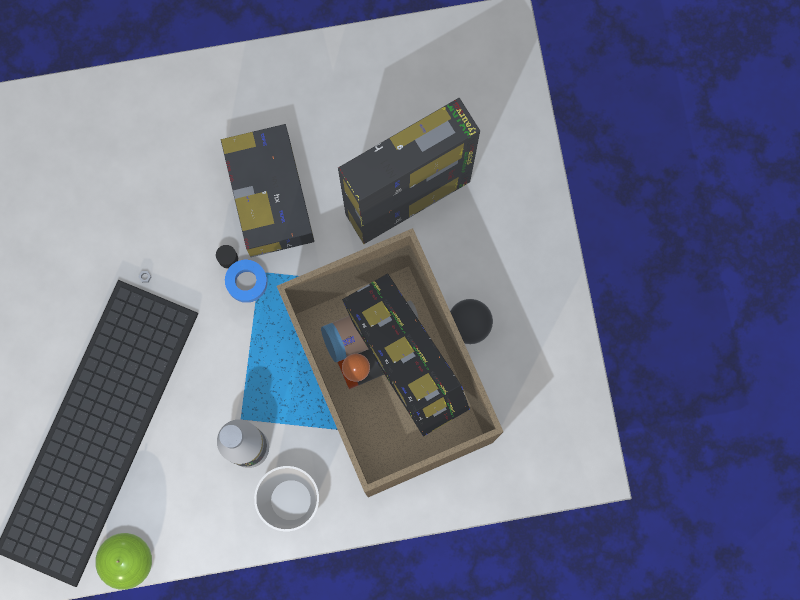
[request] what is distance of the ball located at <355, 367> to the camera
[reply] 2.01m.
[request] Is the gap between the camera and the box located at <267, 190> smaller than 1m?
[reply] No.
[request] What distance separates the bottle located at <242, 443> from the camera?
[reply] 1.90m.
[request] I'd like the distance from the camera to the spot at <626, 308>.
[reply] 2.83m.
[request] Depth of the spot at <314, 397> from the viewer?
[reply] 2.12m.
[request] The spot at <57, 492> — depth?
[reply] 2.08m.
